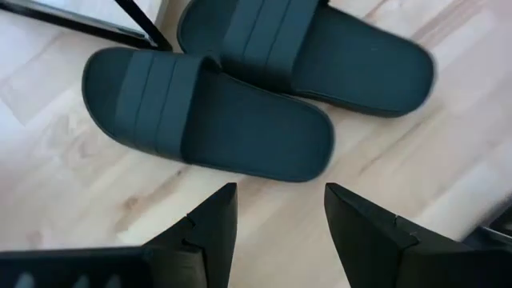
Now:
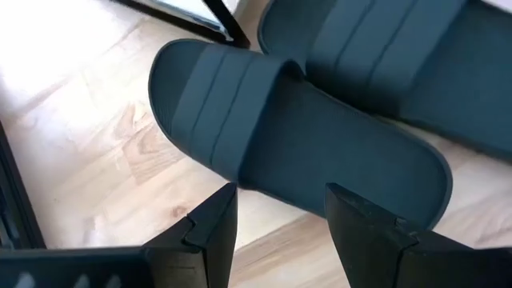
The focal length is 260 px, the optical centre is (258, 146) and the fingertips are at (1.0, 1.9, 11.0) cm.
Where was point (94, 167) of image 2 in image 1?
[30, 181]
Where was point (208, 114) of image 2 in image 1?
[146, 108]
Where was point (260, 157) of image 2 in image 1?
[198, 138]
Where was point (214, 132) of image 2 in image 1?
[153, 124]
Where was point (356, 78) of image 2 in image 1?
[257, 65]
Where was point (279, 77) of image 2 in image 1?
[201, 71]
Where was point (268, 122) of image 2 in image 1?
[199, 109]
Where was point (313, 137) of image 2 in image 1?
[235, 115]
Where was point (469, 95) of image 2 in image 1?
[335, 70]
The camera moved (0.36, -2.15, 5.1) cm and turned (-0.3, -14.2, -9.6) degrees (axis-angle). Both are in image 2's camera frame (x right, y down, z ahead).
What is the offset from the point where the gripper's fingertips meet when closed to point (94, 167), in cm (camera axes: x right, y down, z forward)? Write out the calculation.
Same point in image 1: (30, 181)
Lens distortion: small
Corrected for the turn = (30, 181) rotated by (0.3, 14.2, 9.6) degrees = (123, 147)
Shift in x = 123 − 94 = 29 px
Pixels from centre = 123 − 258 = -135 px
Depth = (focal length × move right − pixels from centre × move ahead) / shift = (260 × 0.36 − (-135) × 5.1) / 29 = (93.6 − (-688.5)) / 29 = 782.1 / 29 = 27.0 cm
Right of the camera ≈ -17.3 cm
Down from the camera ≈ 2.2 cm
From the fingertips = (right, down, depth) − fingertips = (-17.3, 2.2, 27.0) − (1.0, 1.9, 11.0) = (-18.3, 0.3, 16.0) cm
Is that point where the fingertips would close? no
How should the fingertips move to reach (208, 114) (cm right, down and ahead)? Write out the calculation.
Same point in image 1: (146, 108)
Lens distortion: small
Corrected for the turn = (146, 108) rotated by (0.3, 14.2, 9.6) degrees = (223, 97)
Shift in y = 97 − 114 = -17 px
Pixels from centre = 97 − 146 = -49 px
Depth = (focal length × move down − pixels from centre × move ahead) / shift = (260 × (-2.15) − (-49) × 5.1) / (-17) = (-559 − (-249.9)) / (-17) = -309.1 / (-17) = 18.2 cm
Right of the camera = (x − centre x) × depth / focal length = (208 − 258) × 18.2 / 260 = -3.5 cm
Down from the camera = (y − centre y) × depth / focal length = (114 − 146) × 18.2 / 260 = -2.2 cm
From the fingertips = (right, down, depth) − fingertips = (-3.5, -2.2, 18.2) − (1.0, 1.9, 11.0) = (-4.5, -4.1, 7.2) cm
Is that point where the fingertips would close? no
